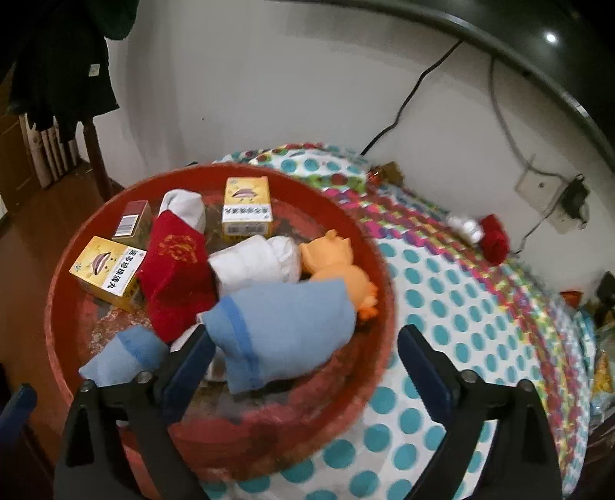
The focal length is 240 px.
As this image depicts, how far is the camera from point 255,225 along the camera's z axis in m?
0.23

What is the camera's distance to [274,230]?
0.27m

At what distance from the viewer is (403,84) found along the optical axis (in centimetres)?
29.3

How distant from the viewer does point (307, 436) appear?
11.2 centimetres

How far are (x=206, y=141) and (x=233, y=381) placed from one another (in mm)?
665

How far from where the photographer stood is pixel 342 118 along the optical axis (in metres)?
0.39

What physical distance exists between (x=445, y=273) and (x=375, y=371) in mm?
202

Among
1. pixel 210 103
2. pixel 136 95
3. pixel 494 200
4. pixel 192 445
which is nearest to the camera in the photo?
pixel 192 445

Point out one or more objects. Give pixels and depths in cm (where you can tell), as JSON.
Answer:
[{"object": "small red box", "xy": [133, 223], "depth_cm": 19.8}, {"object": "round red tray", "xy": [369, 246], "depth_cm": 22.8}, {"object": "orange toy", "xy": [338, 265], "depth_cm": 19.3}, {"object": "cloth", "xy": [442, 308], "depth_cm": 23.8}, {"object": "wall socket", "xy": [538, 185]}, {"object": "red sock", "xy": [177, 265], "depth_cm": 14.7}]

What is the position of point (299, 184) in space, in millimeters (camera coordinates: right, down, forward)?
(-9, -95, 281)

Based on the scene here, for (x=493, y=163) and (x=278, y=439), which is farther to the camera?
(x=493, y=163)

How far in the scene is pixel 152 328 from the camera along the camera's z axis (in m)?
0.17

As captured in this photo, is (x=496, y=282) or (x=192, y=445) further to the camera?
(x=496, y=282)

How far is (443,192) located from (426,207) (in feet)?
0.18

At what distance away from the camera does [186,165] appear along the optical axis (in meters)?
0.68

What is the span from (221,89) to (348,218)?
19.55 inches

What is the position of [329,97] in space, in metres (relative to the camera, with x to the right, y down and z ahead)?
(0.044, -0.310, 0.370)

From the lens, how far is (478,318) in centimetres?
23.6
